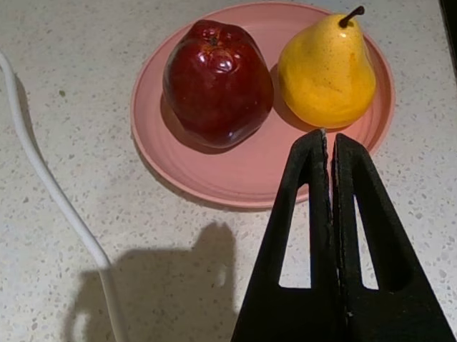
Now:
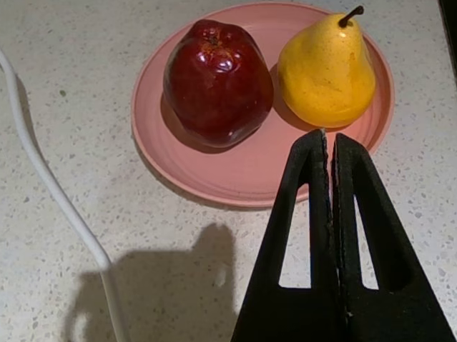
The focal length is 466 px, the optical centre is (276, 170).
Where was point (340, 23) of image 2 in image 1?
[340, 24]
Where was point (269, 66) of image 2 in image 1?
[270, 67]
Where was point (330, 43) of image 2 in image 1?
[331, 43]
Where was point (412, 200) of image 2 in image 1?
[412, 201]
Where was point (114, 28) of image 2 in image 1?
[113, 28]
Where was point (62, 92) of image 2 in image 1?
[61, 92]
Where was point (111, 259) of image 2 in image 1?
[110, 260]
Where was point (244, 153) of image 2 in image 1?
[244, 153]
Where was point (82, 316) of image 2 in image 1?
[81, 317]
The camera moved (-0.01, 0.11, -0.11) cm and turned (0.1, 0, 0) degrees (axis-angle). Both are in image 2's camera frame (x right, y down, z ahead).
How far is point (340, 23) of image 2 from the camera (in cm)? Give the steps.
Match in image 1: (340, 24)
Lens distortion: small
Without the rotation = (340, 24) rotated by (-0.1, 0, 0) degrees = (340, 25)
Disparity in y = 25 − 23 = 2 px, too small to triangulate
Depth by eye ≈ 28.4 cm
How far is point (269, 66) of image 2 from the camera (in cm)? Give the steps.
Match in image 1: (270, 67)
Lens distortion: small
Without the rotation = (270, 67) rotated by (-0.1, 0, 0) degrees = (270, 68)
Disparity in y = 68 − 66 = 2 px, too small to triangulate
Depth by eye ≈ 38.0 cm
